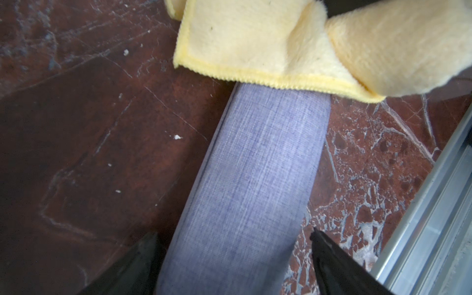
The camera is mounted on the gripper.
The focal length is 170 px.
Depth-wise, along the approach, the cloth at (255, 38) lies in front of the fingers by 5 centimeters.
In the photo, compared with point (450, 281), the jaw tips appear higher.
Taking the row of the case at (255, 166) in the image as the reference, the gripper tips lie below it.
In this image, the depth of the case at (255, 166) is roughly 8 centimeters.
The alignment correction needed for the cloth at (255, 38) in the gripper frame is 1 centimeter right and 10 centimeters up.
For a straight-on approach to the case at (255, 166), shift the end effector 1 centimeter right and 4 centimeters up.
